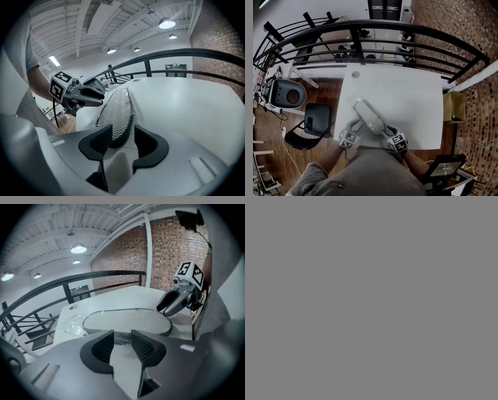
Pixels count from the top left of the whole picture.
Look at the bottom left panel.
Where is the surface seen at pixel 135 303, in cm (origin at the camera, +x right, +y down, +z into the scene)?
(7.4, 1.1, 30.8)

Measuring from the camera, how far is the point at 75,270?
3532 mm

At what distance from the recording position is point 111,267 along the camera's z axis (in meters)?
2.251

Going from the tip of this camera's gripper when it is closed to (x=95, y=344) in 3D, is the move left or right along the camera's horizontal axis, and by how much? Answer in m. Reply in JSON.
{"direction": "left", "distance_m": 0.036}

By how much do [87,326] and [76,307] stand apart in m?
0.225

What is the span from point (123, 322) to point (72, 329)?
19.0 centimetres

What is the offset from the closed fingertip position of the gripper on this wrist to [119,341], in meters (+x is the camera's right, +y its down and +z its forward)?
(-0.015, 0.044, 0.013)

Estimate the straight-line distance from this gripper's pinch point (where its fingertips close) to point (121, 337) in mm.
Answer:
38

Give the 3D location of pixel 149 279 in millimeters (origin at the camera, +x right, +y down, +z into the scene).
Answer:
(617, -492, 1163)

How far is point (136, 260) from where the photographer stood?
1.354 metres

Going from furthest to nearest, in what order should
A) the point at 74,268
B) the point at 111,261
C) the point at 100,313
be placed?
the point at 74,268
the point at 111,261
the point at 100,313

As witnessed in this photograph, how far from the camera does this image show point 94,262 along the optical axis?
3535 mm

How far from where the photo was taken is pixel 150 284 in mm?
1299

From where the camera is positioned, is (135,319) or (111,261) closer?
(135,319)

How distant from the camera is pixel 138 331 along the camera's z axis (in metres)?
0.089

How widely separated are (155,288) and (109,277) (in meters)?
2.073

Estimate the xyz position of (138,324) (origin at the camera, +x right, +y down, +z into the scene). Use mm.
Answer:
(45, 63, 149)

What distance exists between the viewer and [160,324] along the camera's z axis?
0.141 metres

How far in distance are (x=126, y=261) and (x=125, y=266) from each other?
0.168 meters

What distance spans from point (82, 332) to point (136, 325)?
16.7 centimetres

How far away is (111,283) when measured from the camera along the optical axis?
2.629m

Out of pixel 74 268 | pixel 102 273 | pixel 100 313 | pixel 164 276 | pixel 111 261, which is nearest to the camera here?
pixel 100 313

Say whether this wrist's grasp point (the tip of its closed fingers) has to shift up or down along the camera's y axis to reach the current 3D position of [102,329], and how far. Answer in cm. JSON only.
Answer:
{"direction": "down", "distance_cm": 2.2}

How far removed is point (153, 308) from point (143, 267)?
1.417 meters

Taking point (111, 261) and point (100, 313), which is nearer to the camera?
point (100, 313)

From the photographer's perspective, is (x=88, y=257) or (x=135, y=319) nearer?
(x=135, y=319)

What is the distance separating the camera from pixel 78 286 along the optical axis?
4.216 meters
